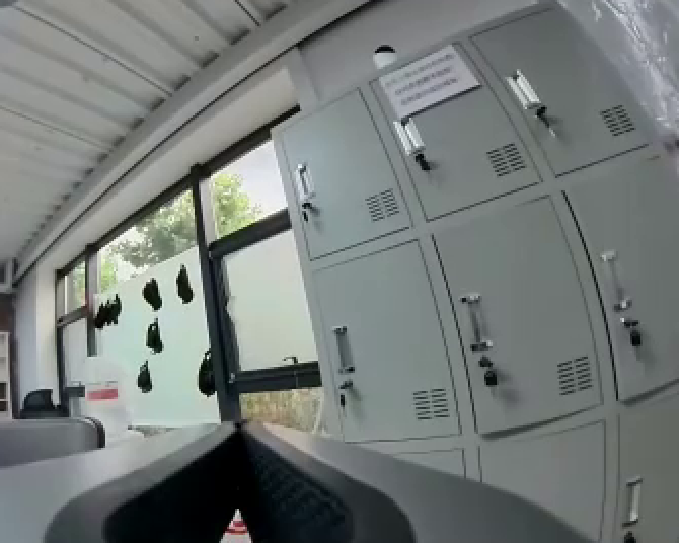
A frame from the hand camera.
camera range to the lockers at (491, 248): 64.3 cm
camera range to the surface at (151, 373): 193.2 cm
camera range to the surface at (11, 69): 86.5 cm
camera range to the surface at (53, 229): 212.6 cm
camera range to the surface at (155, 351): 193.5 cm
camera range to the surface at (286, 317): 162.4 cm
